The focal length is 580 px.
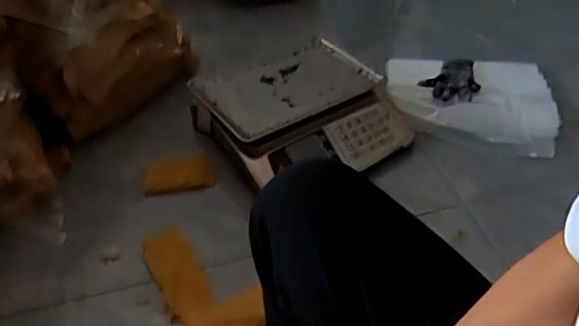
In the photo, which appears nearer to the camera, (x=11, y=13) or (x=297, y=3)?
(x=11, y=13)

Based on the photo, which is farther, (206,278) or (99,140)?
(99,140)

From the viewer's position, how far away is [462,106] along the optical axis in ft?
3.82

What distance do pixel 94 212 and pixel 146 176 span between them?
11.1cm

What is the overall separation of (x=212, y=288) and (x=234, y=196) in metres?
0.20

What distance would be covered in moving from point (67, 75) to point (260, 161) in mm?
406

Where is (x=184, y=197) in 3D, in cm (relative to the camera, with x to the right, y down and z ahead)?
(-19.2, 6.4, 106.3)

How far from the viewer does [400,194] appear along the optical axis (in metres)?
1.05

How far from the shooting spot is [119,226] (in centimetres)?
100.7

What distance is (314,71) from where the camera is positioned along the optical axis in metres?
1.15

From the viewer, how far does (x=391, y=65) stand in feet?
4.19

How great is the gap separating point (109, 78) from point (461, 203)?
71.0 centimetres

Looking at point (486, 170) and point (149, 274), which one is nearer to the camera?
point (149, 274)

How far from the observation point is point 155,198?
1.06 metres

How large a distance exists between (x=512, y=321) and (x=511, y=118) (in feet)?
2.84

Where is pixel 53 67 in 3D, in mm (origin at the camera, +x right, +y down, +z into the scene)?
(-439, -178, 1082)

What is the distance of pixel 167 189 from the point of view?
1068 mm

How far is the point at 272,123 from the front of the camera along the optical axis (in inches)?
41.44

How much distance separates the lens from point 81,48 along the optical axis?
1095 mm

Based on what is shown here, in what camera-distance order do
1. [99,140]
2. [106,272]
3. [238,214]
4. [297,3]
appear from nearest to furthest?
1. [106,272]
2. [238,214]
3. [99,140]
4. [297,3]

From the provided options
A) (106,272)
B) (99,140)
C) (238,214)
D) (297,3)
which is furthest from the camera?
(297,3)

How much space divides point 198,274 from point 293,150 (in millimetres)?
274

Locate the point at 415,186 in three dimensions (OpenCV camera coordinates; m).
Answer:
(0.229, 0.043, 1.061)
